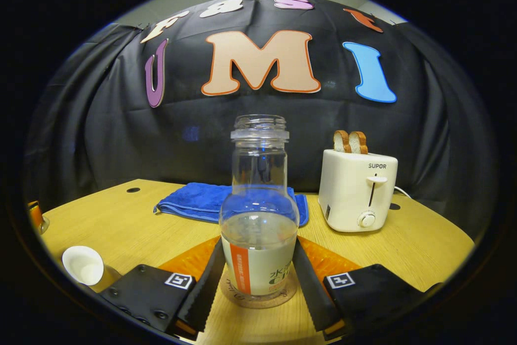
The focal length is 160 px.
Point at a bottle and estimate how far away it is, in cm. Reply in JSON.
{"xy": [259, 220], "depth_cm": 9.4}
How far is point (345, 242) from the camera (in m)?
0.23
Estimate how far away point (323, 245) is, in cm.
22.6
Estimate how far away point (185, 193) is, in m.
0.40
